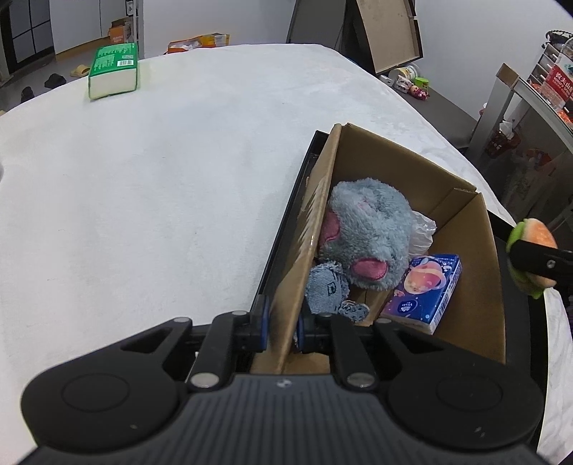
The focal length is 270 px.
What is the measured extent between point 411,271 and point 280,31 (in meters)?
1.75

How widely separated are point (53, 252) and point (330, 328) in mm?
269

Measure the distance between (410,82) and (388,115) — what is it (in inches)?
13.60

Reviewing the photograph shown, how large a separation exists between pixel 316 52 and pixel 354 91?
0.745ft

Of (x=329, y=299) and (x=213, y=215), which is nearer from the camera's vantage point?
(x=329, y=299)

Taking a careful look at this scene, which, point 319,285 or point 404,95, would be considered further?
point 404,95

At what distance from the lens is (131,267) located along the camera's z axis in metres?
0.21

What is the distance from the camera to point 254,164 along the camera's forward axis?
303 mm

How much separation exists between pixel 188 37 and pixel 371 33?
3.463 ft

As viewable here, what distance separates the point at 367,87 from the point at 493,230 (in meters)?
0.39

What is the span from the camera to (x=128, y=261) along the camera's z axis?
0.687ft

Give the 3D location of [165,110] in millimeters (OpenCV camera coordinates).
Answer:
(-177, -194, 345)

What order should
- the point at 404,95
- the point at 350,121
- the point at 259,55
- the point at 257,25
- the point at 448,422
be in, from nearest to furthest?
the point at 448,422, the point at 350,121, the point at 259,55, the point at 404,95, the point at 257,25

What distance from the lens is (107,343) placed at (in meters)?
0.17

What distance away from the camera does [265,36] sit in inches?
51.49

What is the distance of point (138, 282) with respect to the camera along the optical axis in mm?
201

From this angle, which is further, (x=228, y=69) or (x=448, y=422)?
(x=228, y=69)

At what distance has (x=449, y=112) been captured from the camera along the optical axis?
26.41 inches

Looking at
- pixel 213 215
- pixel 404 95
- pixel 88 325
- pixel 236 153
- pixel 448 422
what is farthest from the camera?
pixel 404 95

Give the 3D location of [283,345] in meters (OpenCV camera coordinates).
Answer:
(0.001, 0.045, 0.105)

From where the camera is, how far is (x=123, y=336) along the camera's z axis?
0.571 ft

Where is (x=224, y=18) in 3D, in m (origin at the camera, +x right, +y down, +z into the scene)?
(-0.321, -1.220, 1.076)

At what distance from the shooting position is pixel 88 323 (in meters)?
0.17
